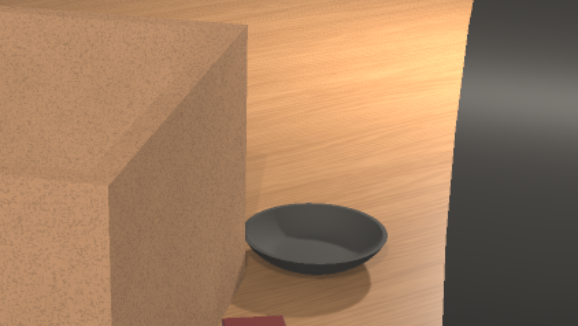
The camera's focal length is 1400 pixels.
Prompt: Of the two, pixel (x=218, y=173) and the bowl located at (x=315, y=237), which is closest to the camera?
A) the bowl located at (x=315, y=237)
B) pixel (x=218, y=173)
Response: B)

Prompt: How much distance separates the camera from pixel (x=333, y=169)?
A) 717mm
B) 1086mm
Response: B)

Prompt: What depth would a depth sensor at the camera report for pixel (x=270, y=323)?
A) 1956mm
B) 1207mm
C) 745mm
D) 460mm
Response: C)

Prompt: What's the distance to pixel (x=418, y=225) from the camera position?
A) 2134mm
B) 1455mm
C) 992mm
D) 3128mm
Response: C)

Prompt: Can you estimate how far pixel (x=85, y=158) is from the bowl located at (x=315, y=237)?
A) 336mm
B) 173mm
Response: B)

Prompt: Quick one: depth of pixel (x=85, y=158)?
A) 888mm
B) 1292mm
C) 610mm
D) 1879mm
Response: A)

